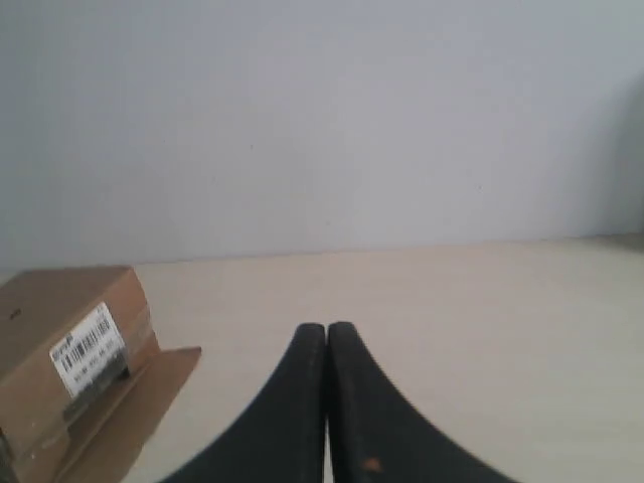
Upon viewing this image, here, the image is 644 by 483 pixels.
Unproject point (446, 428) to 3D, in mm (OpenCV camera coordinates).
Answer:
(99, 162, 392)

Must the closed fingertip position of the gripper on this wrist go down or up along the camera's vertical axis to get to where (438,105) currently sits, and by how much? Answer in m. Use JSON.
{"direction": "up", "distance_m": 0.180}

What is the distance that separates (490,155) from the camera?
0.64 m

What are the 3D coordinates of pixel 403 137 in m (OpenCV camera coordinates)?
(0.109, -0.110, 0.651)

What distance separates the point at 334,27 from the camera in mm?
611

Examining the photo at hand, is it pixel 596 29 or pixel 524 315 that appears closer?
pixel 524 315

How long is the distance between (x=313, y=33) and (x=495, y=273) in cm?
37.0

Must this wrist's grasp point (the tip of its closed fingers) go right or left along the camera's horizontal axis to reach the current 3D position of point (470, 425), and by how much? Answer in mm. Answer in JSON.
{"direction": "right", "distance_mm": 116}

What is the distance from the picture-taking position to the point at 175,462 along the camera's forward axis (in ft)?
1.31

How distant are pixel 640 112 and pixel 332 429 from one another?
0.65 metres

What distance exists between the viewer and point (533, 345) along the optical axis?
47.0 cm

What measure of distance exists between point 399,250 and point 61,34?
0.54 metres

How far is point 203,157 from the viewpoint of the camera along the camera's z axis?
2.317 feet

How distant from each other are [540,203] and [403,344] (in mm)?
301

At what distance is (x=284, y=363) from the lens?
95 millimetres

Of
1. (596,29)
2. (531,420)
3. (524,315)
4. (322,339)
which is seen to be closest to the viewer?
(322,339)

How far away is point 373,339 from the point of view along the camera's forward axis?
0.51m

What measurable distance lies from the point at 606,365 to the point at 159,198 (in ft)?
1.97

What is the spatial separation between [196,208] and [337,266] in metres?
0.23

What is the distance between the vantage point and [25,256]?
827mm

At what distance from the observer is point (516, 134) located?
0.63 m

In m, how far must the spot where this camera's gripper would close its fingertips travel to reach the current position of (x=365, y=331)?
0.42

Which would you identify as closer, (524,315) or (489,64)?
(524,315)

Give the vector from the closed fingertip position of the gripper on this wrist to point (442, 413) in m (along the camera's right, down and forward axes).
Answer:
(0.098, 0.123, 0.287)

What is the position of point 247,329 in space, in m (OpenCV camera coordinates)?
(-0.083, 0.124, 0.566)

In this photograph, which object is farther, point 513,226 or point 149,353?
point 513,226

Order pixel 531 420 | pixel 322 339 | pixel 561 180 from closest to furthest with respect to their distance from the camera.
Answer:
pixel 322 339 → pixel 531 420 → pixel 561 180
